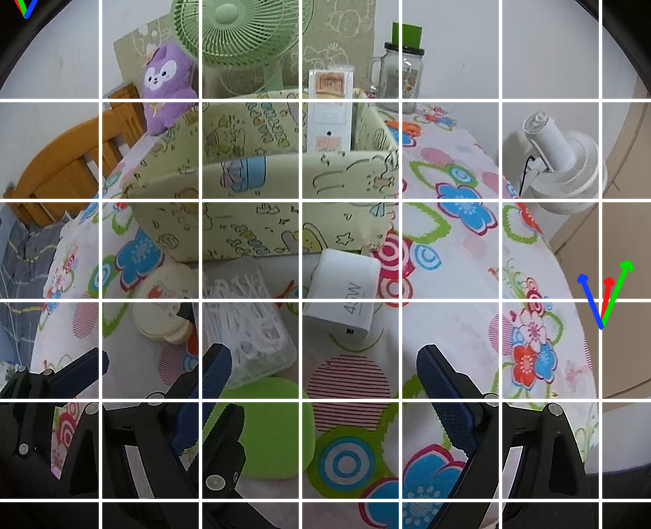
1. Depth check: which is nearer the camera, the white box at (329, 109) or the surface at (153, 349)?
The surface at (153, 349)
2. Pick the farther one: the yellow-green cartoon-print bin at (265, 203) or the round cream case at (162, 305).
The round cream case
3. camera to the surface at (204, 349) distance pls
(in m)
0.151 m
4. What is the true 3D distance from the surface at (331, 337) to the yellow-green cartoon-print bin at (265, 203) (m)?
0.104 m
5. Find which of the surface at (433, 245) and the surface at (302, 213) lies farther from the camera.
The surface at (433, 245)
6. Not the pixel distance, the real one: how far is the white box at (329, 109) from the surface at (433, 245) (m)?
0.164 m
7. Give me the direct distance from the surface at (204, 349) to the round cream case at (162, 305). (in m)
0.069 m
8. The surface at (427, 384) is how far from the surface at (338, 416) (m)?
0.077 m
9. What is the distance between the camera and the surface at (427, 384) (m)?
0.097 m
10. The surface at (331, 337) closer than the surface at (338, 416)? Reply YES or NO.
NO
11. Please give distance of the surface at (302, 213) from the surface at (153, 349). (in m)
0.167 m
